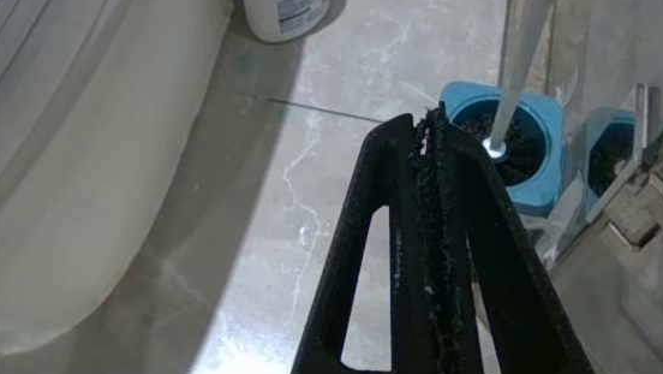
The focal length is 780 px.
Estimate the distance from the camera to the holder at column 535, row 187. (in mm)
Answer: 565 mm
From the spot at column 248, row 331, how far is the spot at column 87, row 167 in mm?
Answer: 211 mm
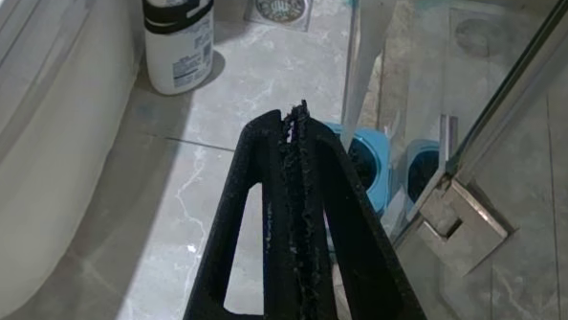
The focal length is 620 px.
Estimate the distance from the camera to the cleaner bottle at column 177, row 14. (in mm)
Answer: 704 mm
From the cleaner bottle at column 177, row 14, how far is the spot at column 420, row 256 in mm?
Answer: 381 mm
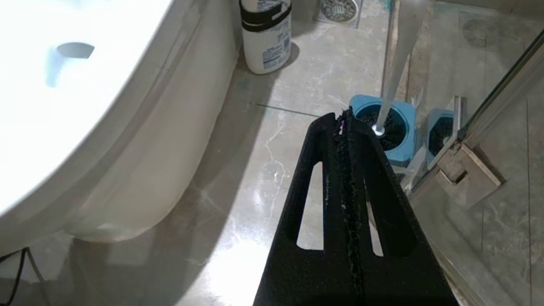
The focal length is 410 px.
Estimate the distance from the camera to the spot at column 146, row 109. (in mm)
Answer: 415 mm
From the spot at column 83, row 154, how far is the spot at column 519, row 144 in mm?
Answer: 358 mm
